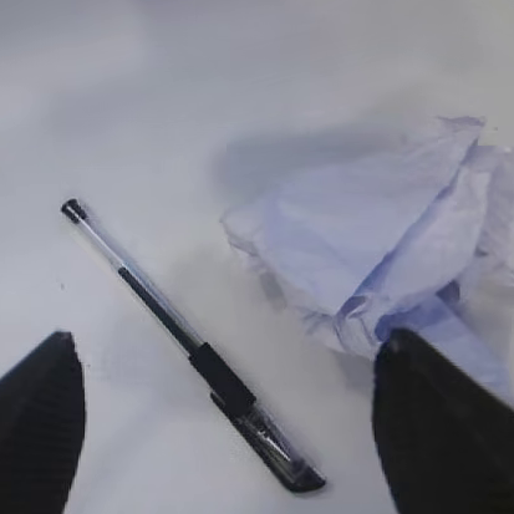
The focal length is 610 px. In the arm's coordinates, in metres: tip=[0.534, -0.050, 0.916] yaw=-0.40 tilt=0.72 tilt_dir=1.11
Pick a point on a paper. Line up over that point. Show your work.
Paper: at (364, 242)
Where the gripper would land: (207, 376)
Offset right in the picture: about 0.055 m
Offset up in the picture: about 0.044 m
Picture right, in the arm's axes = (cos(yaw), sin(yaw)) = (cos(-0.40), sin(-0.40)) = (0.921, -0.389)
Picture up, in the arm's axes = (-sin(yaw), cos(yaw)) = (0.389, 0.921)
Move = offset right * picture right + offset up * picture up = 0.055 * (0.921, -0.389) + 0.044 * (0.389, 0.921) = (0.068, 0.019) m
Target = tip + move = (0.534, -0.050) + (0.068, 0.019) = (0.602, -0.031) m
Length of the move = sqrt(0.068^2 + 0.019^2) = 0.071 m
Already lined up (within 0.02 m)? 0.071 >= 0.02, so no
